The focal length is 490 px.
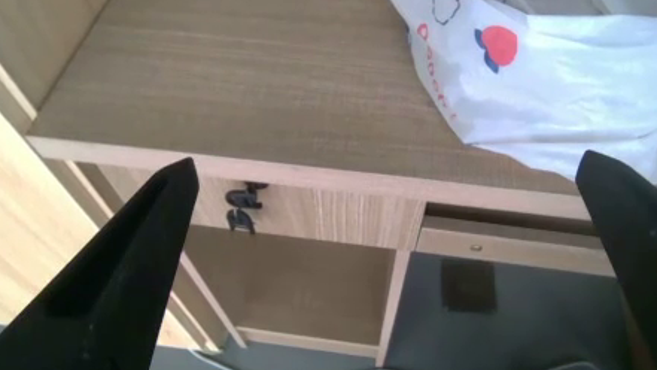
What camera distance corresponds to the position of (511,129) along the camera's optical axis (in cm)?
33.6

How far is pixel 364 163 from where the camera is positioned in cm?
37.3

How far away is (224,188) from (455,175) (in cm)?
19.5

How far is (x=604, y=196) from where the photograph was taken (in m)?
0.114

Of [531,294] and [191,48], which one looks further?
[531,294]

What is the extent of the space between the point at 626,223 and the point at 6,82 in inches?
16.86

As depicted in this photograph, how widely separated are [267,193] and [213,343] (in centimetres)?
61.8

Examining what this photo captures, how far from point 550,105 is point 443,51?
8.2cm

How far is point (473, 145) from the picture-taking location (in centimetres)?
37.9

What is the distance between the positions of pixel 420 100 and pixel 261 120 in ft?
0.433

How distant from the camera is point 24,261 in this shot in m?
0.658

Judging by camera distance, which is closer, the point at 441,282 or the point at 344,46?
the point at 344,46

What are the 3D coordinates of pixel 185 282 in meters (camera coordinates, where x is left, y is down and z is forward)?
(0.214, 0.150, 0.749)

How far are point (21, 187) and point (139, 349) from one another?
46.5 centimetres

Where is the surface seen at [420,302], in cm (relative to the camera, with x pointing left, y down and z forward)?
(-20.1, 25.3, 103.9)

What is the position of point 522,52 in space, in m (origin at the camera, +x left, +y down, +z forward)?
(-0.121, -0.081, 0.303)

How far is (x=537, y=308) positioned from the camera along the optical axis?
1024mm

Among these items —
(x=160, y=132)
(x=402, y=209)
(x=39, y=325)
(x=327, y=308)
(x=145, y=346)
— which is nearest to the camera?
(x=39, y=325)

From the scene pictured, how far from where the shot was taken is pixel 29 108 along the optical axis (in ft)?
1.339

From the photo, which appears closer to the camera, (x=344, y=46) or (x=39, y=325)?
(x=39, y=325)

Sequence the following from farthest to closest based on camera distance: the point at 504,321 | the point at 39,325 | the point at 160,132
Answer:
the point at 504,321 > the point at 160,132 > the point at 39,325

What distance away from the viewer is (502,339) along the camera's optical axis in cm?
98.7

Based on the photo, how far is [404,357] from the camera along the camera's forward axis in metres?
0.973
